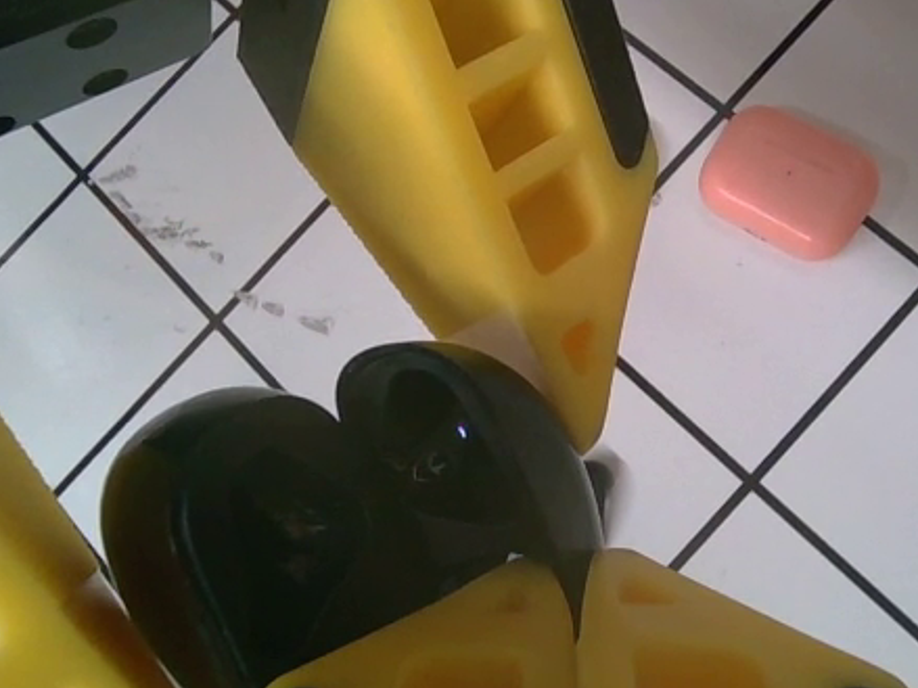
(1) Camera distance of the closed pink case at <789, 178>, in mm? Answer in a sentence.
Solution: Seen from the camera, the closed pink case at <789, 178> lies at a depth of 292 mm.
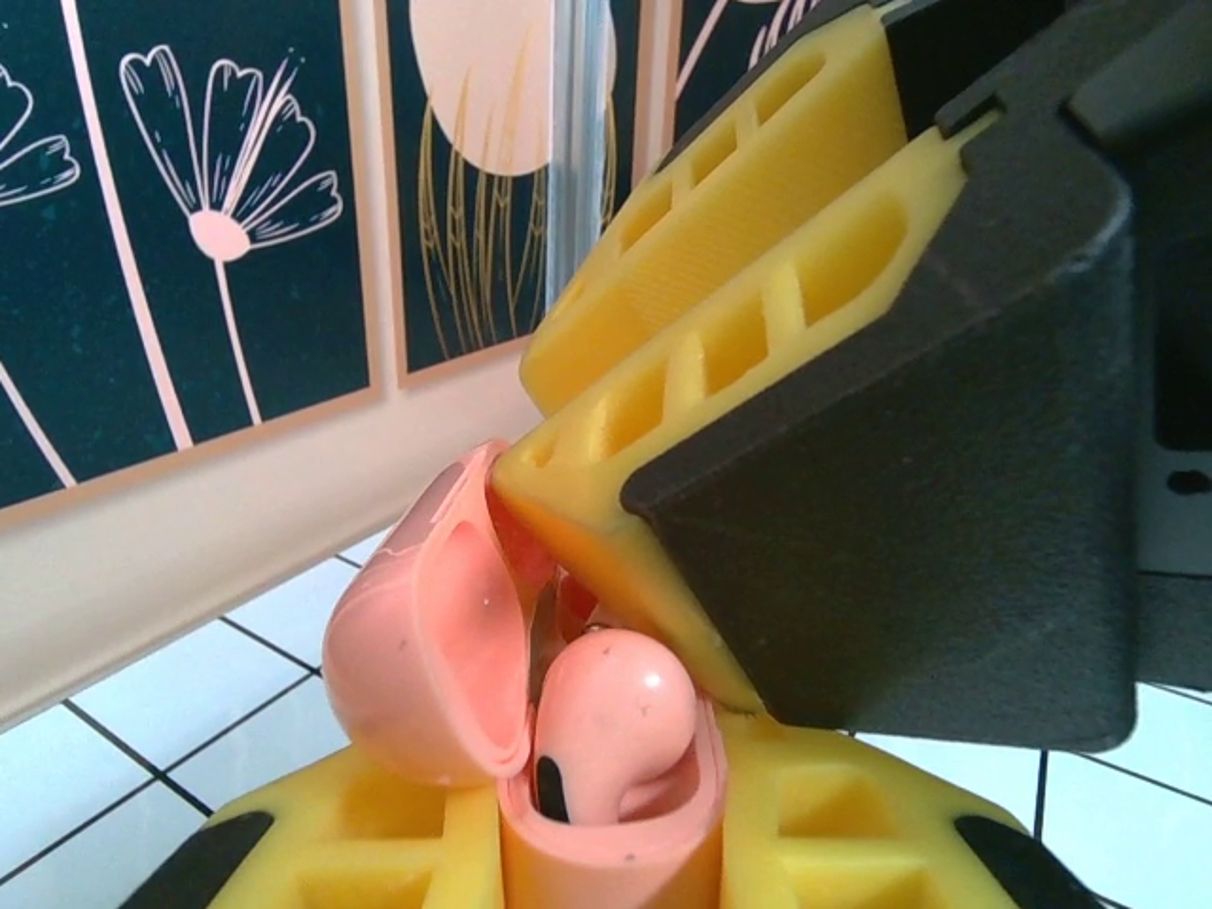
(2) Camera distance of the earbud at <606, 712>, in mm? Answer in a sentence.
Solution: Seen from the camera, the earbud at <606, 712> lies at a depth of 72 mm.
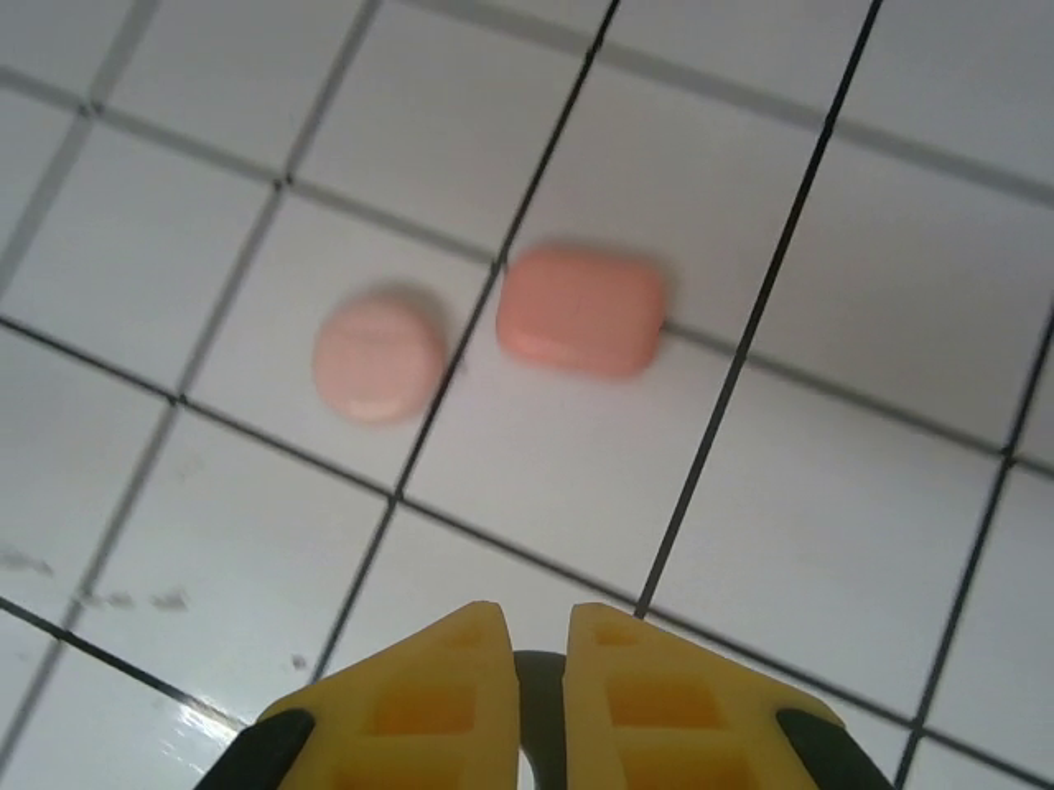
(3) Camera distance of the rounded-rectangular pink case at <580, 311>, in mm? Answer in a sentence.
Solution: Seen from the camera, the rounded-rectangular pink case at <580, 311> lies at a depth of 232 mm.
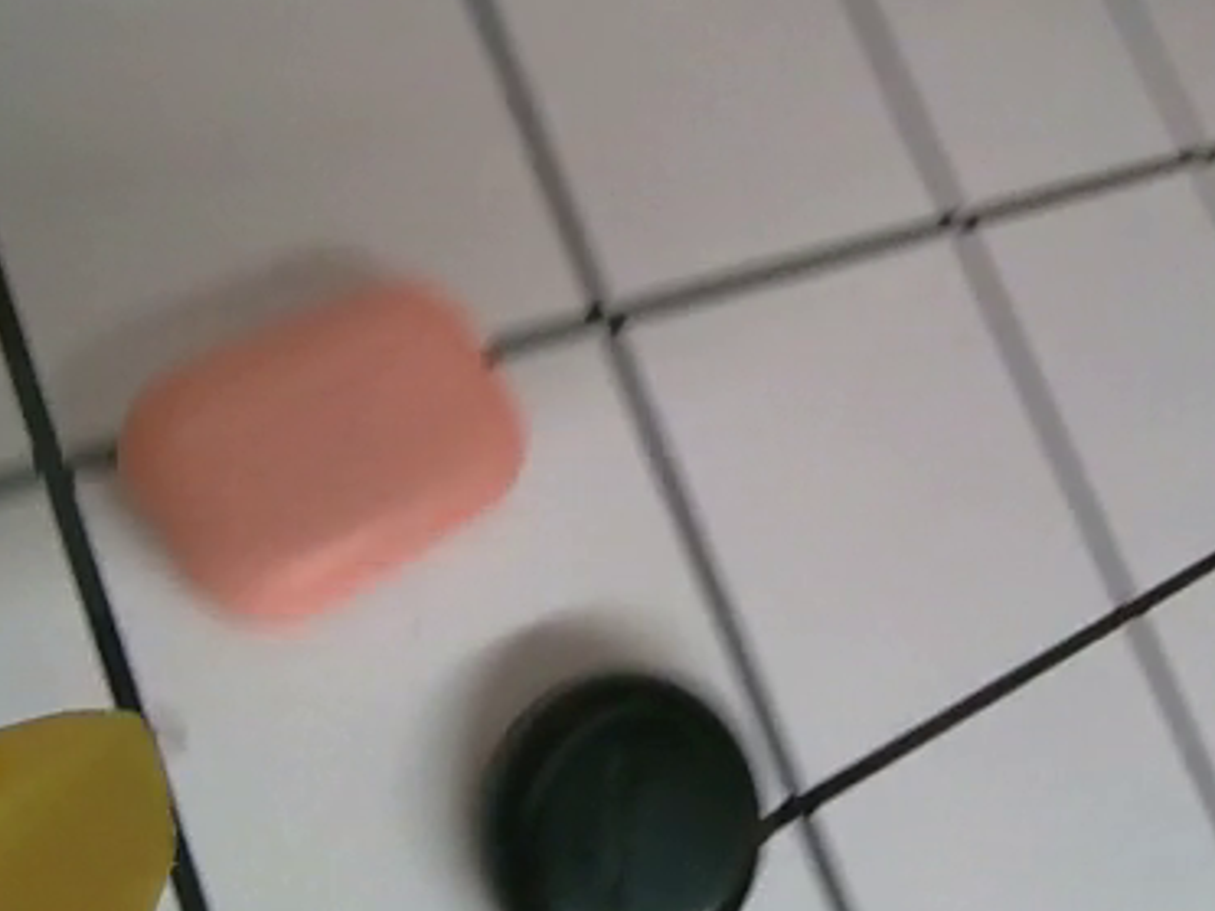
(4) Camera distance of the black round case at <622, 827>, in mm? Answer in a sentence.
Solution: Seen from the camera, the black round case at <622, 827> lies at a depth of 207 mm.
